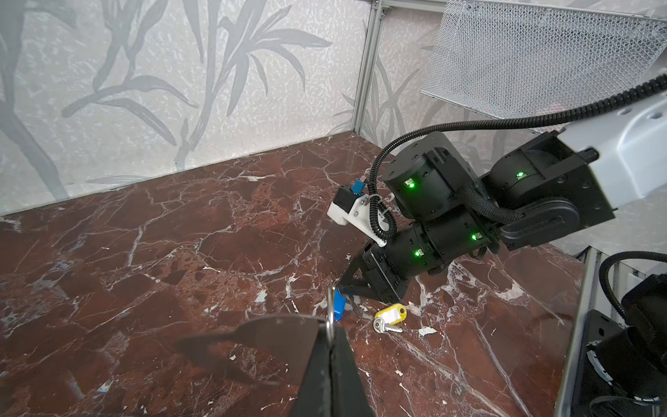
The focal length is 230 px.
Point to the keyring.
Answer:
[329, 319]

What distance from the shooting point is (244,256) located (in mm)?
387

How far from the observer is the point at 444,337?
0.333 meters

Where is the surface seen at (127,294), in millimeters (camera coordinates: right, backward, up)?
(-278, -317, -110)

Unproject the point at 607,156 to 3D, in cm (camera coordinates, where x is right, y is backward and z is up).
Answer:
(20.0, -17.0, 3.5)

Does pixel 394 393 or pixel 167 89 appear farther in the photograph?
pixel 167 89

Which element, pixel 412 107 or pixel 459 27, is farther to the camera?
pixel 412 107

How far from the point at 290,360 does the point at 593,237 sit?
0.695 meters

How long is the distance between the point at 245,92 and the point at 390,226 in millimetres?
507

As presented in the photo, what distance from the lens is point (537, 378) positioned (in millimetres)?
309

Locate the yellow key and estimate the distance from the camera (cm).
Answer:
[390, 317], 33.3 cm

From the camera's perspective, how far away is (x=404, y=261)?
0.899 feet

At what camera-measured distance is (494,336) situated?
0.344m

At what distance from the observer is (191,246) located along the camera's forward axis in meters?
0.388

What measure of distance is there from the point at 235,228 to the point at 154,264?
0.127 meters

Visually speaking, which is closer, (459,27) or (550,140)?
(550,140)

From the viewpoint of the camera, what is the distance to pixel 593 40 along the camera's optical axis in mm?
425

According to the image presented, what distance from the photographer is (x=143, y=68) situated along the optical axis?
0.442 metres

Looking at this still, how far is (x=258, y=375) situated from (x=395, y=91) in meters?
0.783
